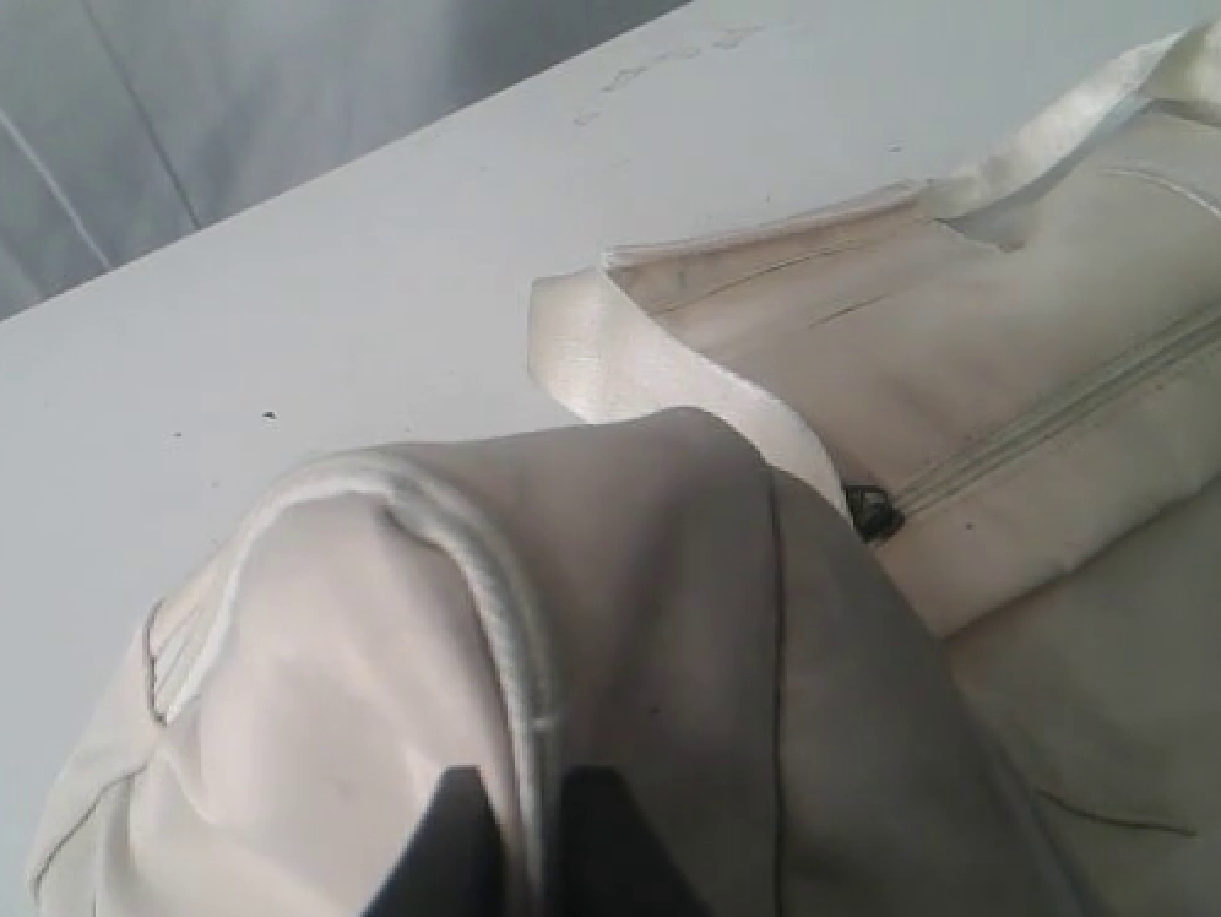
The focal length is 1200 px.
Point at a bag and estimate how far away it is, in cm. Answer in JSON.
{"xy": [1030, 356], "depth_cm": 32.7}
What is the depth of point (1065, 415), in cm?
32.0
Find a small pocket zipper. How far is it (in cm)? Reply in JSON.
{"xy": [1057, 415], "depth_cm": 32.0}
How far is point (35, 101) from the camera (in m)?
0.51
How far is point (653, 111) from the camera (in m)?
0.49
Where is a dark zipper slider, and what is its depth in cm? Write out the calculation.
Pixel: (871, 501)
Endpoints: (853, 486), (889, 536)
Apparent span = sqrt((889 - 853)^2 + (536 - 486)^2) = 62 px
Actual span ≈ 1.6 cm
Distance from the camera = focal length * actual span / apparent span = 1200 * 1.6 / 62 = 31.0 cm
